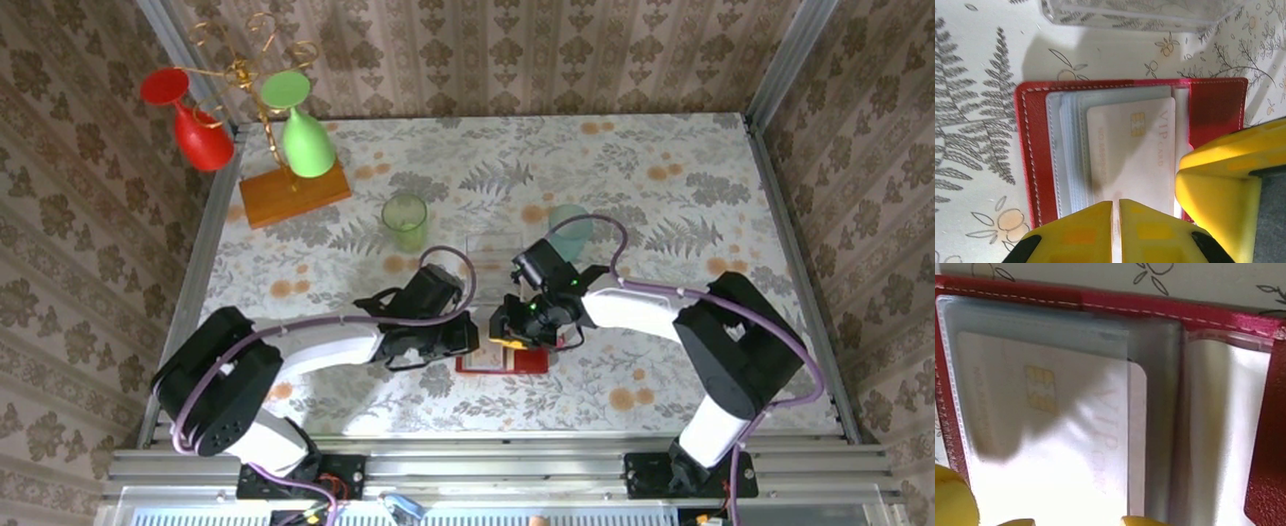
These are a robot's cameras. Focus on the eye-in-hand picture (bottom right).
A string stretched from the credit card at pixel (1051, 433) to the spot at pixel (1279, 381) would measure 5 centimeters.
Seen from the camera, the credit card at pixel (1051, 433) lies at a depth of 10 centimeters.
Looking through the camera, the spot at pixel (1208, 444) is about 9 centimeters away.
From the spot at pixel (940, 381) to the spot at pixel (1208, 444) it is 9 centimeters.
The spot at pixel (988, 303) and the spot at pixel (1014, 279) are 1 centimeter apart.
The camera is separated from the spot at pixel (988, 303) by 10 centimeters.
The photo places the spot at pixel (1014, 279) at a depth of 10 centimeters.
